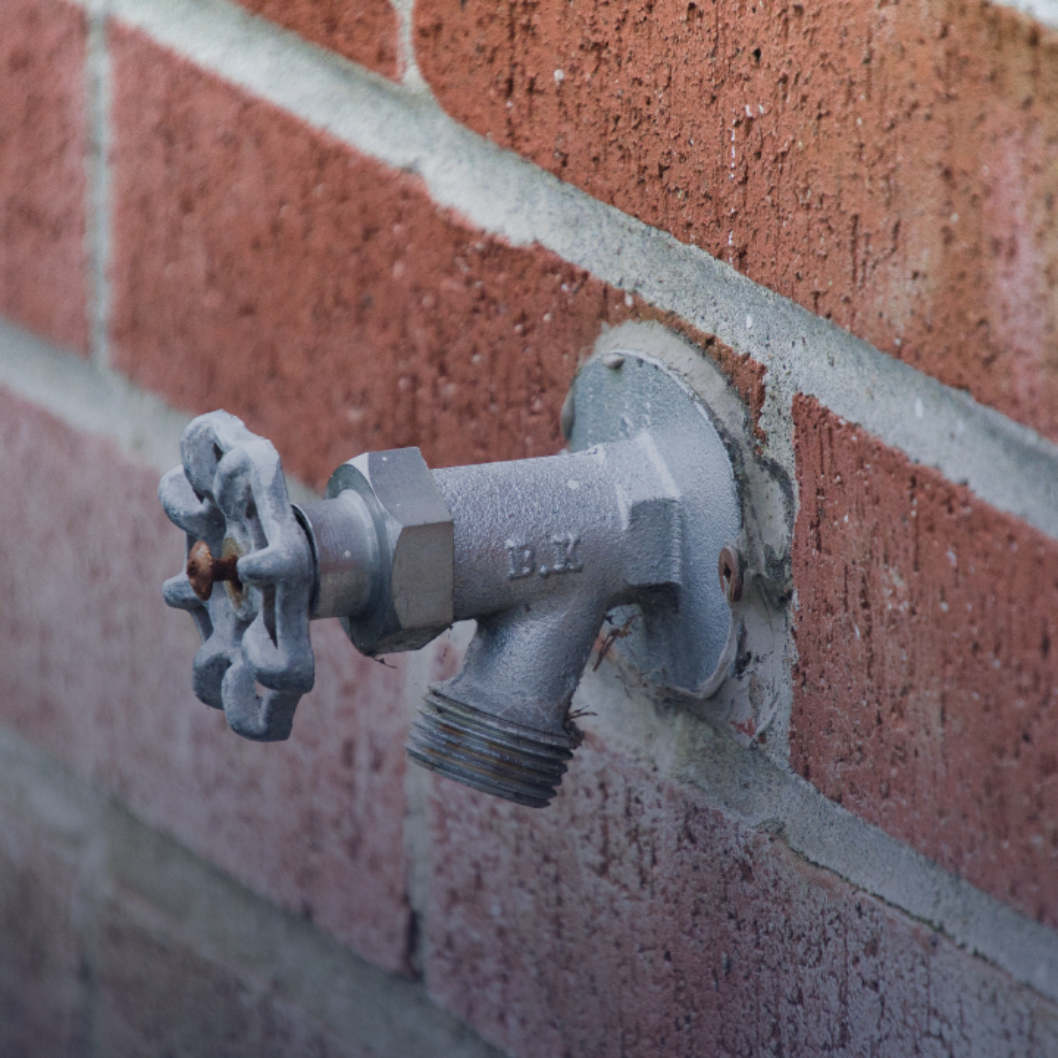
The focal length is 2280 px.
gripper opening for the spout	22 mm
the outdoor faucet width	53 mm
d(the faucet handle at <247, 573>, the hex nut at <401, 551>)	26 mm
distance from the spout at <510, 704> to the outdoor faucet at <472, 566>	26 mm
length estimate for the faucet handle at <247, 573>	51 mm
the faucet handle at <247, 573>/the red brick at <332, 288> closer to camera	The faucet handle
